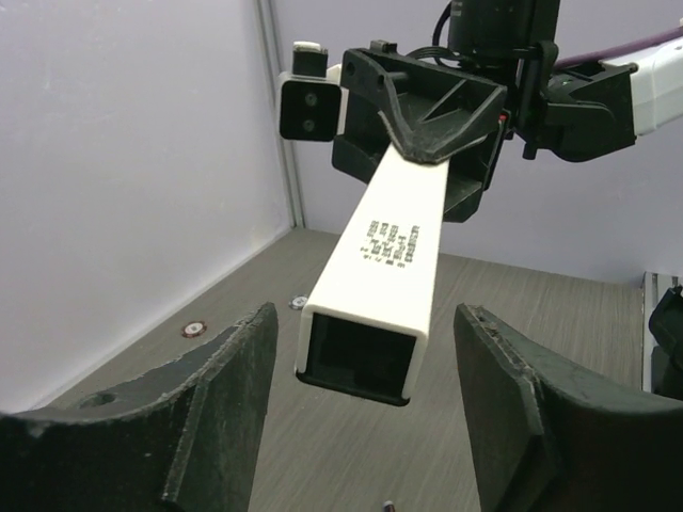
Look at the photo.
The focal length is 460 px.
- lens-to-point <17, 384> distance (centimeters): 65
- 3D dist point <560, 176> to point <76, 286> (centimeters): 77
- nearer of point <315, 165> and point <275, 377>: point <275, 377>
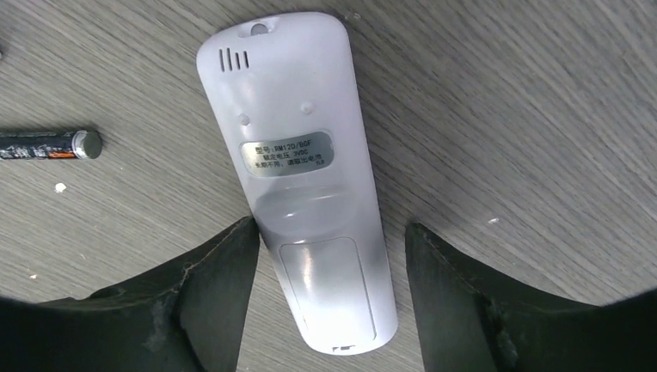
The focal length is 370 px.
- lens-to-point <653, 106> distance (centimeters): 12
- 3D dist point <653, 106> to point <415, 12> (centimeters): 8
- nearer of point <352, 72> and point <279, 348>: point <352, 72>
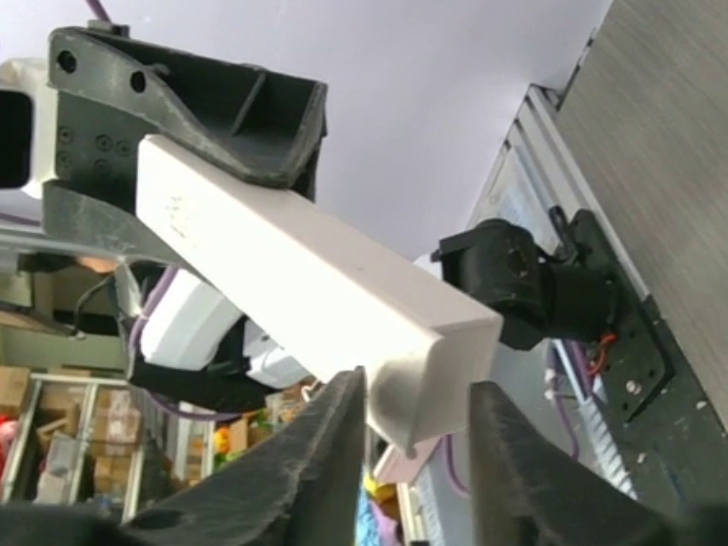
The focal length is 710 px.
- lens-to-point <27, 94> distance (centimeters): 30
- 3D dist point <184, 77> to point <27, 94> (centimeters): 8
- nearer of point <233, 351> and point <184, 77>: point <184, 77>
